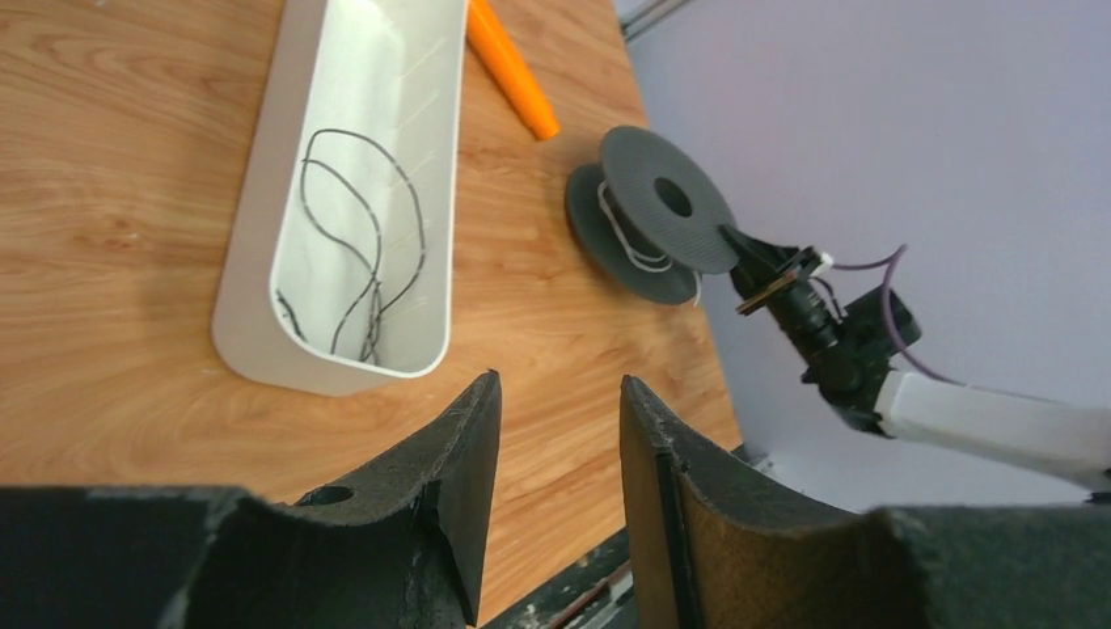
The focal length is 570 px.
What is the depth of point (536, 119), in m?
0.582
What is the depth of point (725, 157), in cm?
87.1
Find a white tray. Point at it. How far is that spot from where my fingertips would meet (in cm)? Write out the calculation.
Where the fingertips would meet: pixel (560, 386), depth ≈ 14.9 cm
White tray: pixel (249, 249), depth ≈ 28.7 cm
Forward = object depth − fingertip depth = 28.7 − 14.9 = 13.8 cm
Right of the fingertips ≈ -16.0 cm
Down from the fingertips ≈ -5.3 cm
Total distance = √(forward² + right² + down²) = √(13.8² + (-16.0)² + (-5.3)²) = 21.8 cm
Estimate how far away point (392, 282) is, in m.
0.376
